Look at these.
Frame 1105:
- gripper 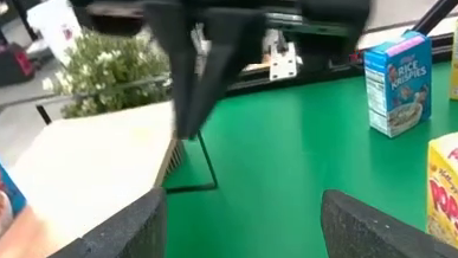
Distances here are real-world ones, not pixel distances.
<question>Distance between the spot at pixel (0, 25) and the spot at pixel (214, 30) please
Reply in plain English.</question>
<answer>From the spot at pixel (0, 25) to the spot at pixel (214, 30) it is 193.2 inches.</answer>
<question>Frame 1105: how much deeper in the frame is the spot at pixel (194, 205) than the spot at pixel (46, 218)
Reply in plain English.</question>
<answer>From the viewpoint, the spot at pixel (194, 205) is farther than the spot at pixel (46, 218) by approximately 7.3 inches.</answer>
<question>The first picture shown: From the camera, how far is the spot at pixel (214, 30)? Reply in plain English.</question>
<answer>Along the camera's viewing axis, the spot at pixel (214, 30) is 8.6 inches out.</answer>
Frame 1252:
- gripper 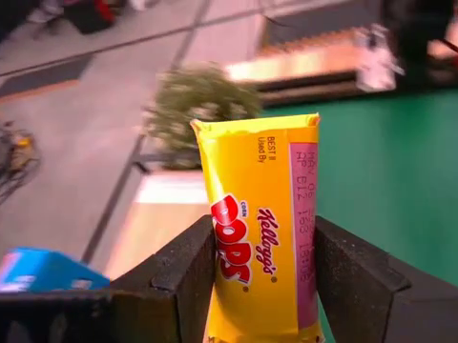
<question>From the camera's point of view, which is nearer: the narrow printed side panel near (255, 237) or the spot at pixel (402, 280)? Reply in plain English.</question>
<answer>From the camera's viewpoint, the closer of the narrow printed side panel near (255, 237) and the spot at pixel (402, 280) is the spot at pixel (402, 280).</answer>
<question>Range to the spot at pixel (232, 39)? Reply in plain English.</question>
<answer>The camera sees the spot at pixel (232, 39) at a depth of 98.8 inches.</answer>
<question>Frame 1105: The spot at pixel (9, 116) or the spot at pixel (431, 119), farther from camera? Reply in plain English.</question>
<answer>Of the pair the spot at pixel (9, 116) and the spot at pixel (431, 119), the one farther out is the spot at pixel (9, 116).</answer>
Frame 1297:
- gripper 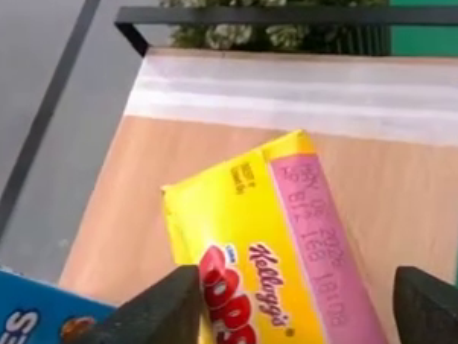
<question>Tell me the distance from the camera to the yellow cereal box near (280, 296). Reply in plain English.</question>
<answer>The estimated depth of the yellow cereal box near (280, 296) from the camera is 3.9 inches.</answer>
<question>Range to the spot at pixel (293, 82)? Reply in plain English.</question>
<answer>From the viewpoint of this photo, the spot at pixel (293, 82) is 10.6 inches away.</answer>
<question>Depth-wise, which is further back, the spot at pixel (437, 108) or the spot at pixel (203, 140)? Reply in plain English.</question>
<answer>In terms of distance to the camera, between the spot at pixel (437, 108) and the spot at pixel (203, 140) the larger belongs to the spot at pixel (203, 140).</answer>
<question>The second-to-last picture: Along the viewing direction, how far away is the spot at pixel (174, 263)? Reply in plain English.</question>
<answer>The spot at pixel (174, 263) sits 2.7 inches from the camera.</answer>
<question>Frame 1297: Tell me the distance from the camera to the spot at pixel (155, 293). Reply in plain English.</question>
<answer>The distance from the camera to the spot at pixel (155, 293) is 3.5 inches.</answer>
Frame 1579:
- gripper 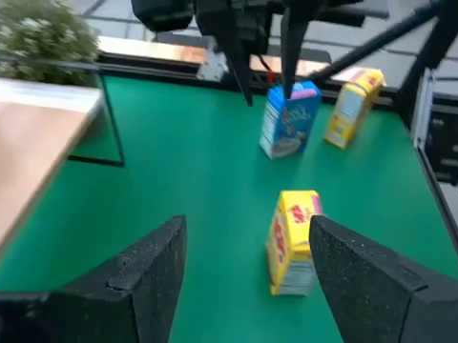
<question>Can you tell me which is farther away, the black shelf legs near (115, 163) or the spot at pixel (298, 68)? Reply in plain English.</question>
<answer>As for the black shelf legs near (115, 163) and the spot at pixel (298, 68), the farther away is the spot at pixel (298, 68).</answer>
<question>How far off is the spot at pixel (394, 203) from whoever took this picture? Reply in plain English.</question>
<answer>From where the picture was taken, the spot at pixel (394, 203) is about 19.7 inches away.</answer>
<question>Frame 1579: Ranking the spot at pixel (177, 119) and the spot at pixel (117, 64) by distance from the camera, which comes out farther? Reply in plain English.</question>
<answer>From the camera's viewpoint, the farther of the spot at pixel (177, 119) and the spot at pixel (117, 64) is the spot at pixel (117, 64).</answer>
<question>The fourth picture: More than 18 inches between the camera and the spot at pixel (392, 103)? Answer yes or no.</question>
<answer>yes</answer>
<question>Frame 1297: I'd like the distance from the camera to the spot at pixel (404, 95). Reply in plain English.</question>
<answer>The spot at pixel (404, 95) has a depth from the camera of 9.6 inches.</answer>
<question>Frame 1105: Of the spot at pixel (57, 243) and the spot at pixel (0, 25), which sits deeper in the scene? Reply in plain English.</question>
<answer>Of the spot at pixel (57, 243) and the spot at pixel (0, 25), the one sitting further away is the spot at pixel (0, 25).</answer>
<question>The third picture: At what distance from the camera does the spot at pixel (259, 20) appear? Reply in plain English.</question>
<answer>The depth of the spot at pixel (259, 20) is 10.4 inches.</answer>
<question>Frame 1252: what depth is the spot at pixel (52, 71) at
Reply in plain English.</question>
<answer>The z-distance from the camera to the spot at pixel (52, 71) is 132.9 inches.</answer>
